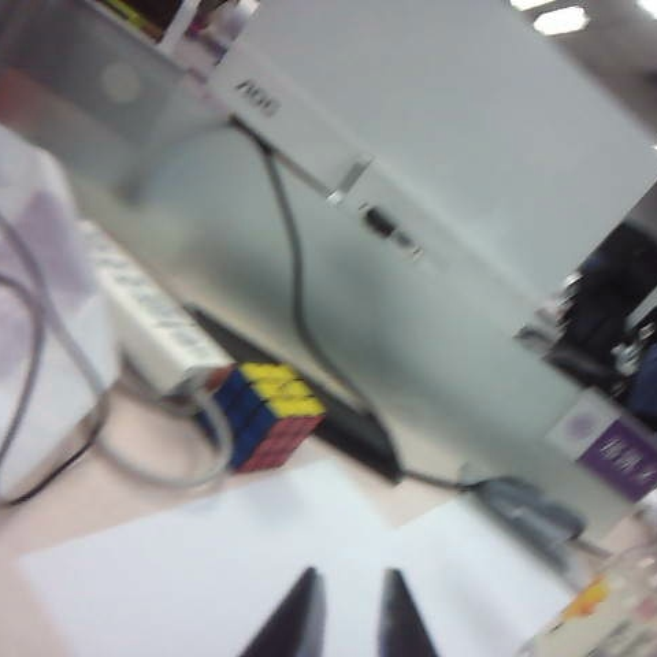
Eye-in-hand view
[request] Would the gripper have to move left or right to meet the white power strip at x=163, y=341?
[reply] Left.
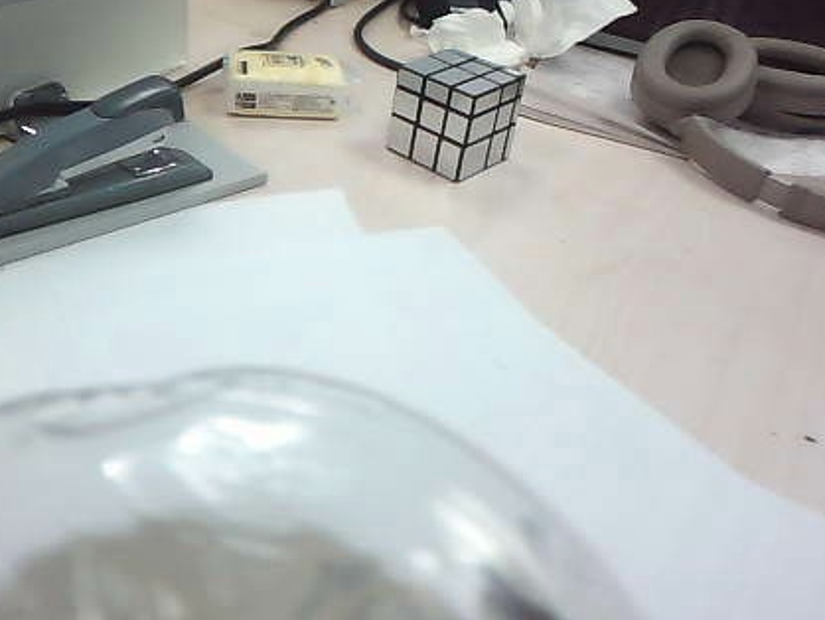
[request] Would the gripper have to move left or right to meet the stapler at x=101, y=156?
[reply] Left.
